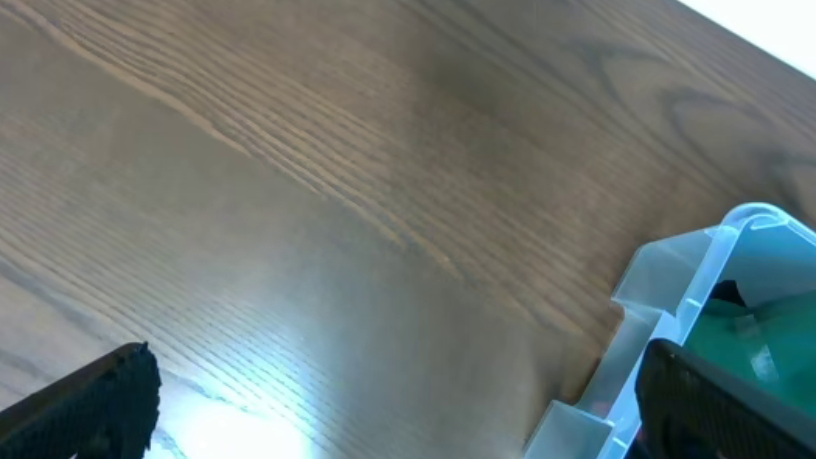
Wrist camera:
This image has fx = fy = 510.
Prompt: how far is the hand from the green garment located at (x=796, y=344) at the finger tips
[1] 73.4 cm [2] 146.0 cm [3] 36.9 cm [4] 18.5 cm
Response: 3

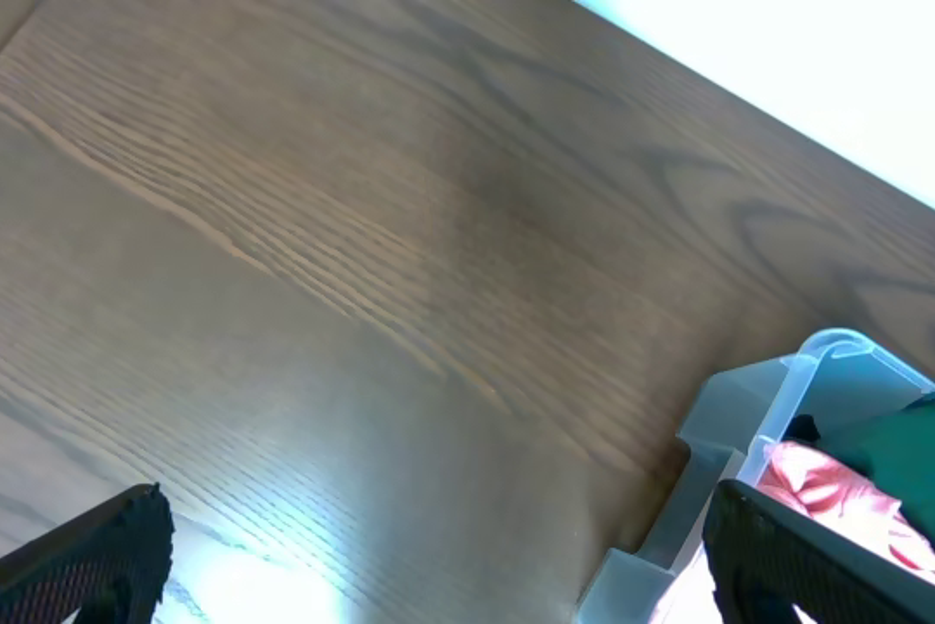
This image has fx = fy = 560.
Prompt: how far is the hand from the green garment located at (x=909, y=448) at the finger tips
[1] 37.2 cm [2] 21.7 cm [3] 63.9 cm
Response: 1

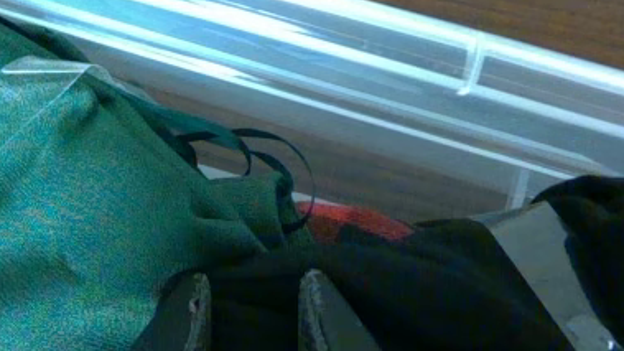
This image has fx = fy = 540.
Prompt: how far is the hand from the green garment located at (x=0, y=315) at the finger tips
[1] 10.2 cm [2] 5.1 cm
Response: 2

